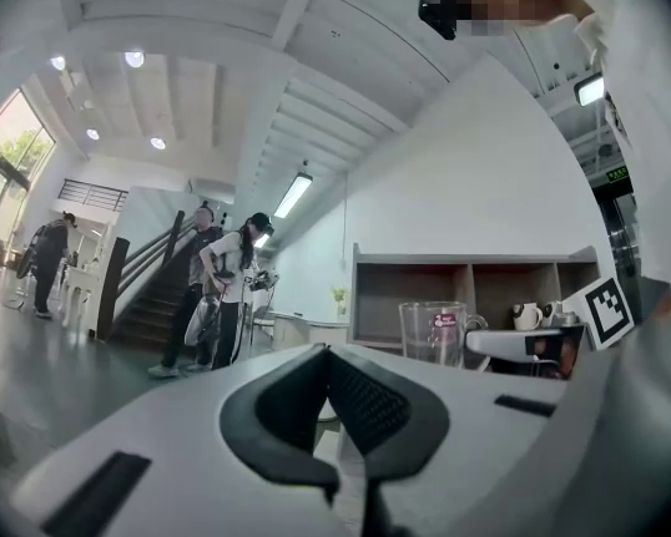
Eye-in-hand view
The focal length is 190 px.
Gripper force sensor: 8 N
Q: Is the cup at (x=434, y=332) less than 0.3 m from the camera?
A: Yes
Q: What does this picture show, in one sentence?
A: It is a wide-angle view past a dark gripper into a bright white room, with a shelf unit and cups on the right and people near a staircase on the left.
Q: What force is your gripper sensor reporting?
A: 8 N
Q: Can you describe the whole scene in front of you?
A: Black gripper jaws are in the foreground, with a clear glass mug, white mugs and a black-and-white square marker beyond them on the right, near a grey shelf unit. On the left, several people stand on a grey floor near a staircase with dark railings. The room has white walls and a white beamed ceiling with lights.
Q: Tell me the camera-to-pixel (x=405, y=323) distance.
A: Approx. 0.22 m
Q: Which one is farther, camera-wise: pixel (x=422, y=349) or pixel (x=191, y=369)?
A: Pixel (x=191, y=369)
